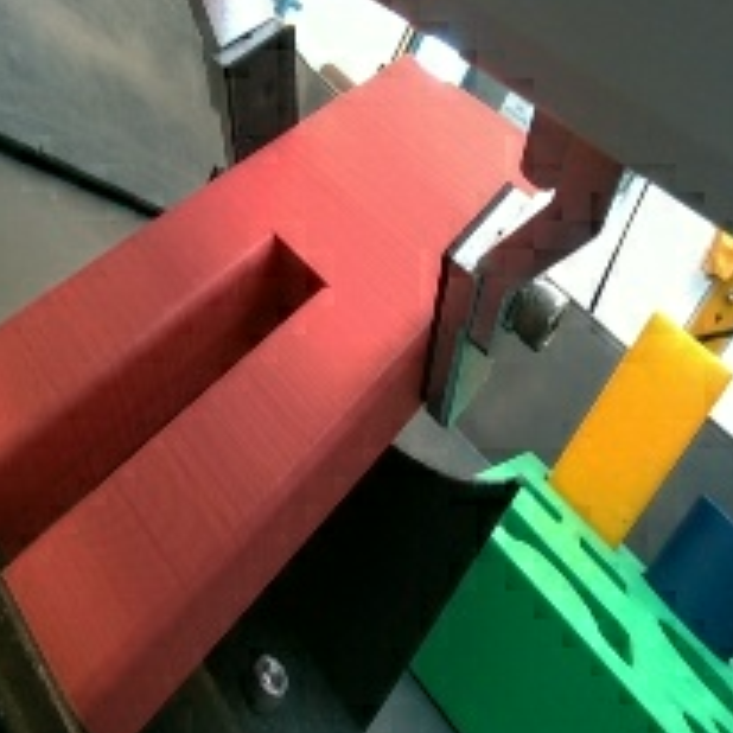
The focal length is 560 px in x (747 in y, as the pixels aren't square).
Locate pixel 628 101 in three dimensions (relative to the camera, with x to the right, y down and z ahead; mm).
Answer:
(30, -23, 67)

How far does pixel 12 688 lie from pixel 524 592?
159 millimetres

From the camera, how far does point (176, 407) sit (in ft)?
0.43

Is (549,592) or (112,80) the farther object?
(112,80)

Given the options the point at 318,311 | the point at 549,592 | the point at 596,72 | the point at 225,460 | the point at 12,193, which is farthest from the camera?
the point at 12,193

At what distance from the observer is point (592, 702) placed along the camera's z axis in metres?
0.18

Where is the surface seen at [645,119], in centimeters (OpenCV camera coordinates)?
(3.2, -2.1, 6.7)

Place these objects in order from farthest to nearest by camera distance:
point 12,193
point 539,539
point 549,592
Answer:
point 12,193 → point 539,539 → point 549,592

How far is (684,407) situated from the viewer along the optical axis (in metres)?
0.33

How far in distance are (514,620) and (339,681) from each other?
6.7 cm

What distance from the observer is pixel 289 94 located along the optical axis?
155 mm

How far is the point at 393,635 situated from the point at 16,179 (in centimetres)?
26.1

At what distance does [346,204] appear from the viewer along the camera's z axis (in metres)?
0.14

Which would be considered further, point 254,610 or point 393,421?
point 254,610

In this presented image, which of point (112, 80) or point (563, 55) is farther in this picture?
point (112, 80)

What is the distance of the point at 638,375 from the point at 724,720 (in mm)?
152

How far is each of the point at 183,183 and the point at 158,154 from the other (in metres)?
0.03

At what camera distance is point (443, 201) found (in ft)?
0.48

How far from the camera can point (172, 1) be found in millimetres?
435

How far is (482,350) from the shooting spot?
0.12 meters

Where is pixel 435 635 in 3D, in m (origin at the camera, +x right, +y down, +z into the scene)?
(0.025, 0.072, 0.199)

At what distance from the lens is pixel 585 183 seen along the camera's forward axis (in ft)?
0.32

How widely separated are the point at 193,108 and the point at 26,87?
0.506 ft
